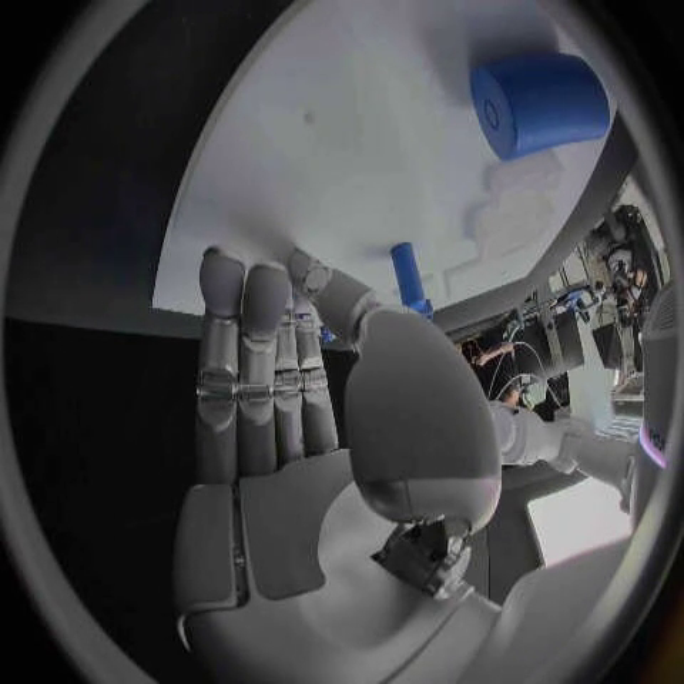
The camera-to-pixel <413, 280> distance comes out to 12.0 centimetres.
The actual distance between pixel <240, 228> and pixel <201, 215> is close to 2.3 centimetres.
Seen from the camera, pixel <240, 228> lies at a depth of 9.5 centimetres.
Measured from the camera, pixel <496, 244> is 15.1 centimetres away.
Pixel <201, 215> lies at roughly 7.8 centimetres from the camera.
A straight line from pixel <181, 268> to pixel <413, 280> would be 16.2 centimetres long.
